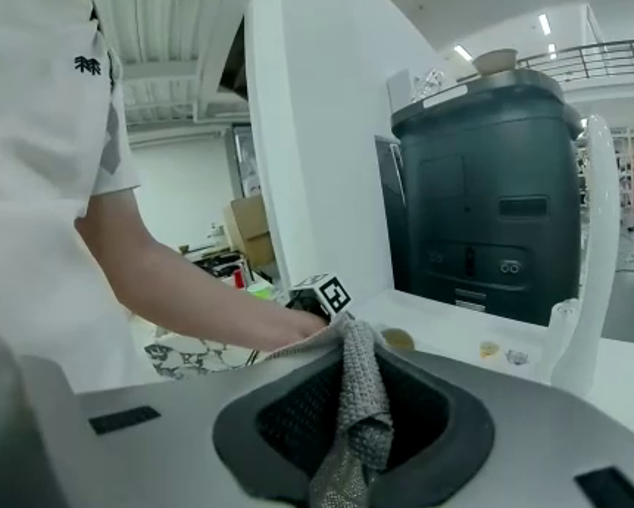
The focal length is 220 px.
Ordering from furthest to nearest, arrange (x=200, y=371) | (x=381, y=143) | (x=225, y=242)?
1. (x=225, y=242)
2. (x=381, y=143)
3. (x=200, y=371)

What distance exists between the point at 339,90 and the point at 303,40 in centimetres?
15.1

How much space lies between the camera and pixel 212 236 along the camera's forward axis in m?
2.132

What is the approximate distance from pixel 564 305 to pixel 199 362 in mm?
859

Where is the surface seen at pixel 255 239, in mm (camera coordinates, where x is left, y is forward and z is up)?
(423, 1527, 97)

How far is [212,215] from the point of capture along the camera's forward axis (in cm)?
310.8

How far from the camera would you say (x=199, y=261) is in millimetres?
1483

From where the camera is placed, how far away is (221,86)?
2182 mm

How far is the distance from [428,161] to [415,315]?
0.447 m

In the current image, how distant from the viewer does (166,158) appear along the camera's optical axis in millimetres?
2750

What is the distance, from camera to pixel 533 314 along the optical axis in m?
0.406

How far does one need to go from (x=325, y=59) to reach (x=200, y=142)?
320.3cm

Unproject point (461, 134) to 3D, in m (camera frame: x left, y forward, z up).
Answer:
(-0.369, 0.456, 0.316)

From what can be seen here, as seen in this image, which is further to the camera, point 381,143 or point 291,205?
point 381,143

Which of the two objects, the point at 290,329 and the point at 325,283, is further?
the point at 325,283

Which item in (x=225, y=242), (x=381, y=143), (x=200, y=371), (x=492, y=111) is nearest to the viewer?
(x=492, y=111)

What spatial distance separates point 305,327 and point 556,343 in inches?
14.85

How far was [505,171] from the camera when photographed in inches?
15.38

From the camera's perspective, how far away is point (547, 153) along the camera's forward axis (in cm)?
30.2

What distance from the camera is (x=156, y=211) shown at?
9.242ft

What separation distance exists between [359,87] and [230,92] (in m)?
2.617

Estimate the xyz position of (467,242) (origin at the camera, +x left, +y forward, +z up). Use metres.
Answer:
(-0.416, 0.530, 0.029)

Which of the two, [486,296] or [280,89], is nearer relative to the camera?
[280,89]
